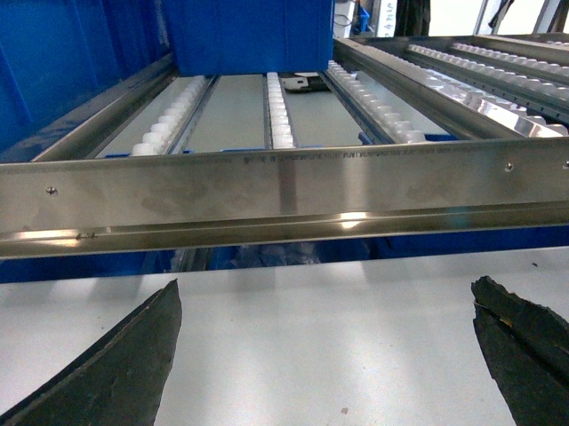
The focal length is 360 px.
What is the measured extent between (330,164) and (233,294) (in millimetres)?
189

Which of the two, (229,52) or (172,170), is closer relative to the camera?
(172,170)

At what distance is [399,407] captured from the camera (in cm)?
30.8

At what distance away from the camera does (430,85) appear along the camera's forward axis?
0.524 m

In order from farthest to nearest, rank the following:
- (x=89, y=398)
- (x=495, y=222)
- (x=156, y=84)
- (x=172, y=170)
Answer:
(x=156, y=84), (x=495, y=222), (x=172, y=170), (x=89, y=398)

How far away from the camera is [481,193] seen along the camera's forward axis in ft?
1.102

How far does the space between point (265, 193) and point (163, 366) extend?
23.4 centimetres

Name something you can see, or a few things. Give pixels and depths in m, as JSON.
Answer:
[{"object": "white rollers", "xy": [280, 110], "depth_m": 0.508}]

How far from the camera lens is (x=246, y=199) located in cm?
31.7

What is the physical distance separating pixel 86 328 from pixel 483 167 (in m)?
0.415

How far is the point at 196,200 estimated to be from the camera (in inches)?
12.31

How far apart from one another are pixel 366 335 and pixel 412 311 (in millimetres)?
60

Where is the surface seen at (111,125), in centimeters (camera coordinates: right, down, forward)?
(-23.3, -12.4, 46.4)

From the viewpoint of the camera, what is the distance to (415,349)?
352mm

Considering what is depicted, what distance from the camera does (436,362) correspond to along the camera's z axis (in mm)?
341

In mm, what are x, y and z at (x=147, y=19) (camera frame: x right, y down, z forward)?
(-295, -415, 733)

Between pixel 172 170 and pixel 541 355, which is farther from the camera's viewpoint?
pixel 172 170

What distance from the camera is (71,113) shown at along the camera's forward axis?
0.433 m
